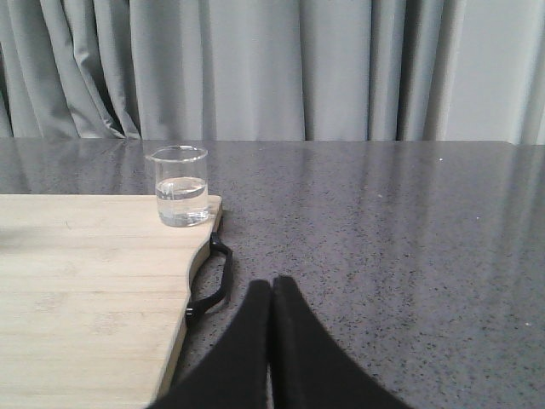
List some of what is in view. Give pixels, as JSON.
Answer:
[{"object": "beaker", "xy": [181, 185]}]

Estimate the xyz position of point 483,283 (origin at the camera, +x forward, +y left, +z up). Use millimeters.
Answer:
(311, -154, -65)

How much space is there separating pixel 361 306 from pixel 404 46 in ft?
1.826

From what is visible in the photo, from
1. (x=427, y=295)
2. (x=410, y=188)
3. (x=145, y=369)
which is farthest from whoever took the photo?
(x=410, y=188)

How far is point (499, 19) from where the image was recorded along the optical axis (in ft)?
2.173

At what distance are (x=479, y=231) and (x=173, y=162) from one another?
0.287 metres

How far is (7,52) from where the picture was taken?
69.4 cm

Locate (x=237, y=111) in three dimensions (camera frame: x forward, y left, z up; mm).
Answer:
(745, 69, 151)

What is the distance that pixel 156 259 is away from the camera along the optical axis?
0.307 m

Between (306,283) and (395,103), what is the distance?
0.507 metres

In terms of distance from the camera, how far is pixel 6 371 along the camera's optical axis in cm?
20.2

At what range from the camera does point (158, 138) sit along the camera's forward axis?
2.442ft

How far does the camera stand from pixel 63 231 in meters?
0.353

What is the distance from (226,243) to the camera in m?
0.373

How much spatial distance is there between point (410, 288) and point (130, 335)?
19.3cm

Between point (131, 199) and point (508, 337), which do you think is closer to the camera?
point (508, 337)

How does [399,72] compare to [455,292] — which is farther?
[399,72]

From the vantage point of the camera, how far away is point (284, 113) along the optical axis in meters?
0.731
